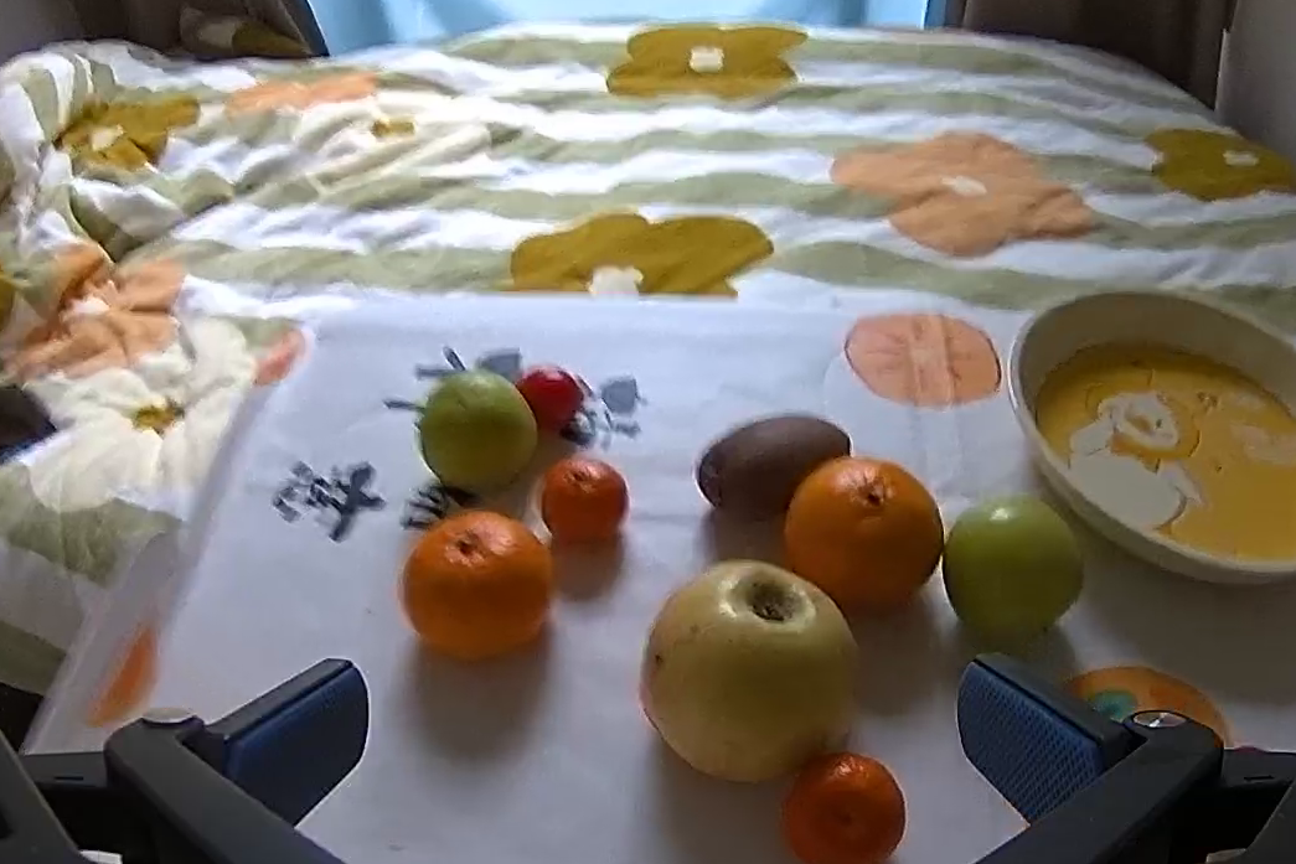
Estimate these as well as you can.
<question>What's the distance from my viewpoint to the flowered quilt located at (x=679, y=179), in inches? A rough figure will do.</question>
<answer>39 inches</answer>
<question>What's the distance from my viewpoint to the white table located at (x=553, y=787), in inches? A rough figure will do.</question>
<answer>12 inches</answer>
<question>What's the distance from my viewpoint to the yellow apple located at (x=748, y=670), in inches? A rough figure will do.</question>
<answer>11 inches</answer>
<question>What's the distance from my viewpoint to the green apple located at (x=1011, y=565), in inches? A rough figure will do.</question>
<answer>13 inches</answer>
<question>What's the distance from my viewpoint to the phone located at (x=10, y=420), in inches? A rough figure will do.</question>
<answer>30 inches</answer>
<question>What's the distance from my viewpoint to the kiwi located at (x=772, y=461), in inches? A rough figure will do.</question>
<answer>15 inches</answer>
